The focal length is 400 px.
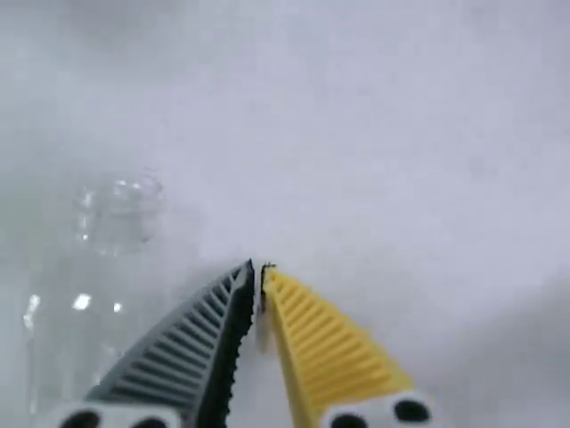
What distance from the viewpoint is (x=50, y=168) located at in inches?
4.58

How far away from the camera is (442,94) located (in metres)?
0.11

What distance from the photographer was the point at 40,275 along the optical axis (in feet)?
0.43

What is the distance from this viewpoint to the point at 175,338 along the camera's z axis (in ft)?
0.32

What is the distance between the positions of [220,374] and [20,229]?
8.1 cm

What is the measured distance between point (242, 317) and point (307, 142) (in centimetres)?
5.2

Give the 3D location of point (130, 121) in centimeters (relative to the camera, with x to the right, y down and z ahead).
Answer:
(-4.3, -2.6, 11.1)

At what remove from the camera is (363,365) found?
3.60 inches

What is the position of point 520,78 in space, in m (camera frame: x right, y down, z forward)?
(0.063, -0.037, 0.108)

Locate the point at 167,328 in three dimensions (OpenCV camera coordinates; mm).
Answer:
(-29, 27, 98)

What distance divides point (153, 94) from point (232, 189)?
3.3 cm

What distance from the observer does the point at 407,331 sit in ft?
0.47

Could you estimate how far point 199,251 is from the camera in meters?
0.13

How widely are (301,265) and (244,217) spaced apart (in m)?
0.03

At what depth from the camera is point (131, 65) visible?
4.16 inches

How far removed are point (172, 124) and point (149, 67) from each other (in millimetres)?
15

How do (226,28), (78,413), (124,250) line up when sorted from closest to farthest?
(78,413)
(226,28)
(124,250)

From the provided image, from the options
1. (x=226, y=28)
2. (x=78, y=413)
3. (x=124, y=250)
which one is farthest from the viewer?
(x=124, y=250)

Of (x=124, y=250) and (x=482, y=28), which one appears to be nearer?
(x=482, y=28)

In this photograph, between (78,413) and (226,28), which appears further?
(226,28)

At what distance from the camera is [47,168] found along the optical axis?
0.382 ft

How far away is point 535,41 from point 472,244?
6.0cm

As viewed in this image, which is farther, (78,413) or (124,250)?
(124,250)
